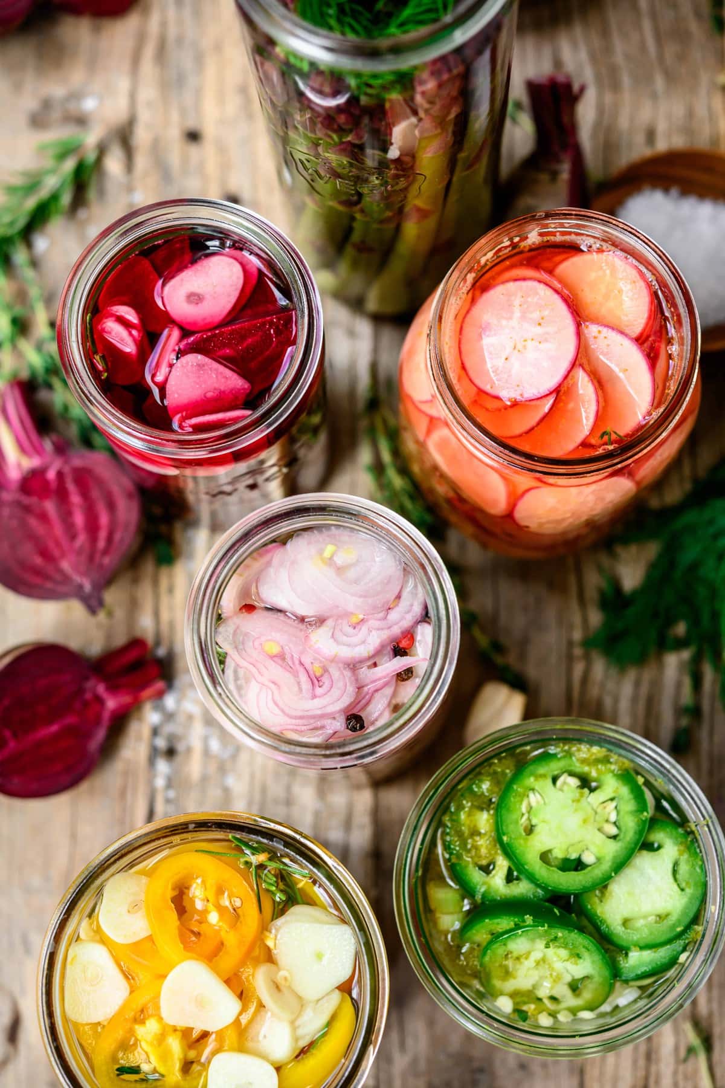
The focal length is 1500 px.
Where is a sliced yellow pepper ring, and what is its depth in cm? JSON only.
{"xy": [213, 914], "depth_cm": 44.1}
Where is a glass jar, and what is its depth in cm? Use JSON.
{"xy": [498, 460], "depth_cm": 43.1}
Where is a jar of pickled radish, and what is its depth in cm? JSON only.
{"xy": [550, 382], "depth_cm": 42.7}
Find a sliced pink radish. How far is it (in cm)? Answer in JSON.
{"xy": [572, 505], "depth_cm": 44.9}
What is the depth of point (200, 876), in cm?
44.6
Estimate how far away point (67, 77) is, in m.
0.55
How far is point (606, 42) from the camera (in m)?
0.55
